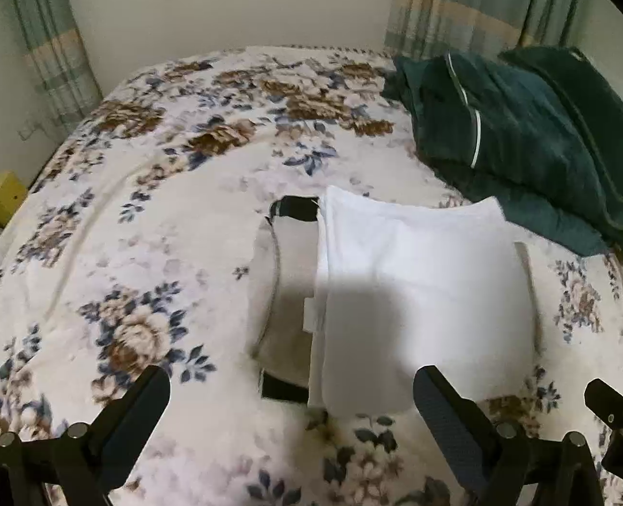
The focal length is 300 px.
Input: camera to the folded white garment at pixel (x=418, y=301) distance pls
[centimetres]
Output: 23.6 cm
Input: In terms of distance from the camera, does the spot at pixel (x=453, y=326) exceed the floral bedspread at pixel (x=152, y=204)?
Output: No
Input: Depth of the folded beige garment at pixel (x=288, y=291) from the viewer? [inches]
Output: 10.0 in
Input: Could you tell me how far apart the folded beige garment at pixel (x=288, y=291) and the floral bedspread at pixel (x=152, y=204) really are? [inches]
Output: 14.3 in
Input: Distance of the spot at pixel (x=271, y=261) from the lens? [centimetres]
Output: 27.4 cm
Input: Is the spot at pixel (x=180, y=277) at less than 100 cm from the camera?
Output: Yes
